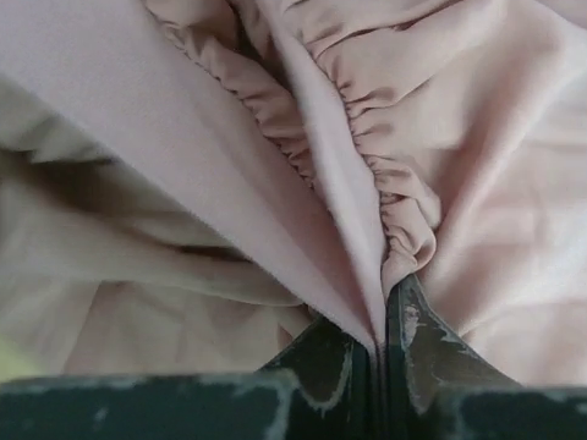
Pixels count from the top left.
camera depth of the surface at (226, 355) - 6.1 in
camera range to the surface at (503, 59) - 5.1 in
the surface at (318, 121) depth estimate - 4.5 in
